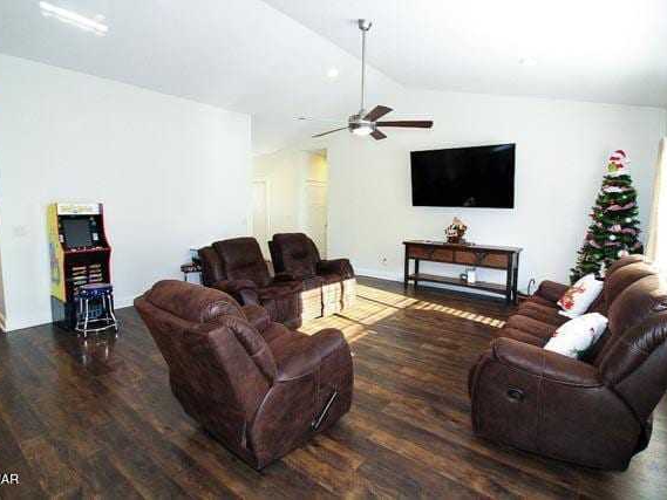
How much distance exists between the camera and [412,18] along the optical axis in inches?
139

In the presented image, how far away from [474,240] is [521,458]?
446cm

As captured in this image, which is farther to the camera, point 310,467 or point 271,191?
point 271,191

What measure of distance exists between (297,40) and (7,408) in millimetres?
4513

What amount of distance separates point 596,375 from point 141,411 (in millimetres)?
2889

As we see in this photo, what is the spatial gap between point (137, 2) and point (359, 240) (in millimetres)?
5322

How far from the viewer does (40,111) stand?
14.3 ft

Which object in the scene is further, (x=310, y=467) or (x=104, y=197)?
(x=104, y=197)

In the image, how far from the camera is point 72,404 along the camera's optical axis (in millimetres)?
2810

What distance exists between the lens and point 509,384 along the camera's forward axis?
2174 mm

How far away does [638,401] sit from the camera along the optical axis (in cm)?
192

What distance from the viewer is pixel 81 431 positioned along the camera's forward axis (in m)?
2.49

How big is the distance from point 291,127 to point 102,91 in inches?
137

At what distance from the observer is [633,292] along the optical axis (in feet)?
7.71

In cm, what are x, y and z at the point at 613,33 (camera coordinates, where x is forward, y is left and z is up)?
(288, -215, 166)

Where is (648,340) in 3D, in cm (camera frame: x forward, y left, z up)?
(184, -154, -44)

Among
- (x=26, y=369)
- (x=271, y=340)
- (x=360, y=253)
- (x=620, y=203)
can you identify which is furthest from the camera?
(x=360, y=253)

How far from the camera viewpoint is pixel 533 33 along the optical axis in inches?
127

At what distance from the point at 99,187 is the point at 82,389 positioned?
9.32 ft

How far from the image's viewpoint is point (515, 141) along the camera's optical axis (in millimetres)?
5714

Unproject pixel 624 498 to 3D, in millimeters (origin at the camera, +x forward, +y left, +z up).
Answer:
(1944, -1503, -1283)

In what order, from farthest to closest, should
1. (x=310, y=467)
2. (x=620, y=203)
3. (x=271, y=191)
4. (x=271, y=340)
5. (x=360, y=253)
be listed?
(x=271, y=191) → (x=360, y=253) → (x=620, y=203) → (x=271, y=340) → (x=310, y=467)

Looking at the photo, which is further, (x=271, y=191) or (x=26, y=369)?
(x=271, y=191)
